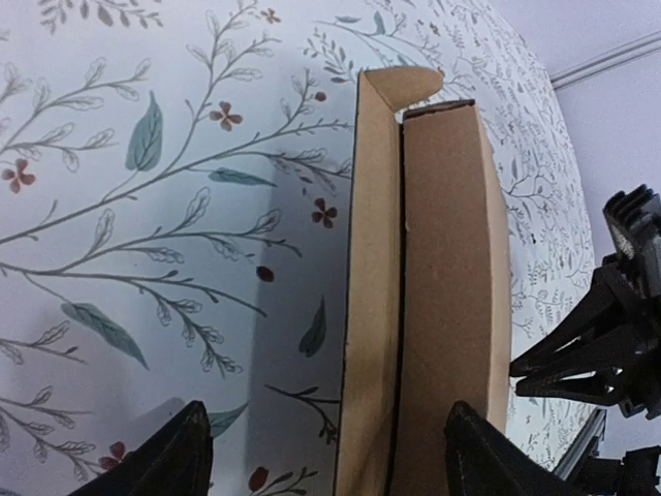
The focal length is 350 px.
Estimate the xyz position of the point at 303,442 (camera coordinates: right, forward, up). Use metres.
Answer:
(-0.010, 0.133, -0.085)

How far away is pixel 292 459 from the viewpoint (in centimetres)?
12.9

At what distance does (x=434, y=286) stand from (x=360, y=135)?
0.055 metres

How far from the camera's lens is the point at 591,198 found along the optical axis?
587 millimetres

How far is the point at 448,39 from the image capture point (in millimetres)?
299

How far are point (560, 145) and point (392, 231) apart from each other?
568 millimetres

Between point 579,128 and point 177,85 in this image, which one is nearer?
point 177,85

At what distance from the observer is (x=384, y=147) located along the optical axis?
0.393ft

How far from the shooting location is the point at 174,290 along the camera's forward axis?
0.116m

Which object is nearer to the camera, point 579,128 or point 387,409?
point 387,409

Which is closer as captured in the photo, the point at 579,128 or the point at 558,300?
the point at 558,300

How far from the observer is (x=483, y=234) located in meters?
0.109

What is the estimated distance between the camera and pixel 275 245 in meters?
0.144

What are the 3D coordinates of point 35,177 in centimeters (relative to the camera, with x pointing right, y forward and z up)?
(-10.0, 9.0, 2.2)

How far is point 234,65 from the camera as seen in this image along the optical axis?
0.481 ft

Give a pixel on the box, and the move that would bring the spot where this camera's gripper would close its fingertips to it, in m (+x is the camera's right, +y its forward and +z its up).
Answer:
(444, 290), offset (0.038, 0.018, 0.037)

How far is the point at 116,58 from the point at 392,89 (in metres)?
0.113

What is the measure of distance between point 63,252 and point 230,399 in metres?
0.079
